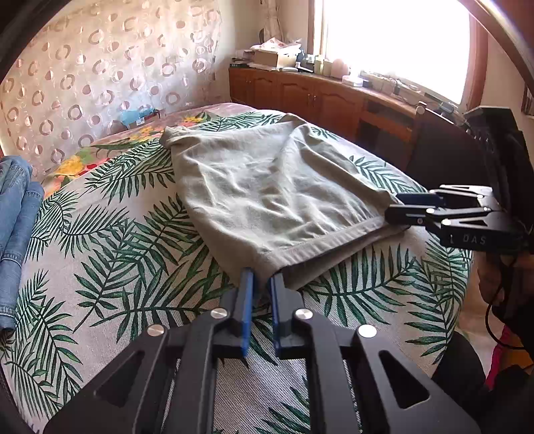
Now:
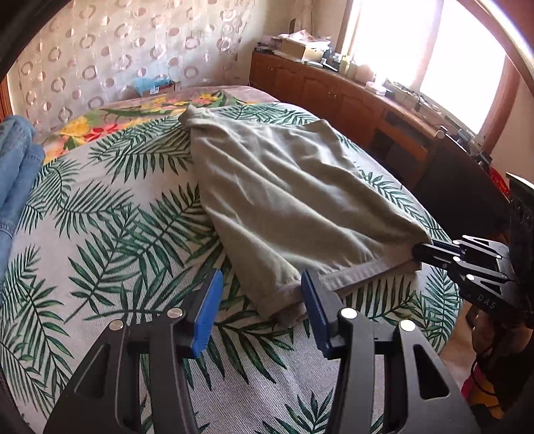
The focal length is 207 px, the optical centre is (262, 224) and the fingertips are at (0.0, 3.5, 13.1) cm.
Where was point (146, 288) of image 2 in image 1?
[145, 288]
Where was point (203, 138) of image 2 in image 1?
[181, 152]
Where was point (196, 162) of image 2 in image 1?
[177, 174]
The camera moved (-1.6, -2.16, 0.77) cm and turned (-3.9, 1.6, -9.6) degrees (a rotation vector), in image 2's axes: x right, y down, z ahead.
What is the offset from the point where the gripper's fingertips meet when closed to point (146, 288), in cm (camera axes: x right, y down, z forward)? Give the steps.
Same point in image 1: (145, 288)
Lens distortion: noticeable, but triangulation still works here
Without the rotation = (145, 288) rotated by (3.9, -1.6, 9.6) degrees = (131, 253)
Shift in y = 253 - 288 = -35 px
Pixels from centre = 253 - 224 = 29 px
Depth = (focal length × move down - pixels from centre × move ahead) / shift = (207 × (-2.16) - 29 × 0.77) / (-35) = (-447.12 - 22.33) / (-35) = -469.45 / (-35) = 13.4 cm
Right of the camera ≈ -8.8 cm
Down from the camera ≈ 4.8 cm
From the fingertips = (right, down, depth) - fingertips = (-8.8, 4.8, 13.4) - (0.0, 3.5, 13.1) = (-8.8, 1.3, 0.3) cm
Is that point where the fingertips would close? no
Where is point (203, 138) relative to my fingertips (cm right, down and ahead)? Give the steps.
Same point in image 1: (181, 152)
Lens distortion: noticeable, but triangulation still works here
Without the rotation = (181, 152) rotated by (3.9, -1.6, 9.6) degrees = (187, 121)
Shift in y = 121 - 138 = -17 px
Pixels from centre = 121 - 224 = -103 px
Depth = (focal length × move down - pixels from centre × move ahead) / shift = (207 × (-2.16) - (-103) × 0.77) / (-17) = (-447.12 - (-79.31)) / (-17) = -367.81 / (-17) = 21.6 cm
Right of the camera ≈ -6.8 cm
Down from the camera ≈ -9.9 cm
From the fingertips = (right, down, depth) - fingertips = (-6.8, -9.9, 21.6) - (0.0, 3.5, 13.1) = (-6.8, -13.4, 8.5) cm
Is that point where the fingertips would close? no
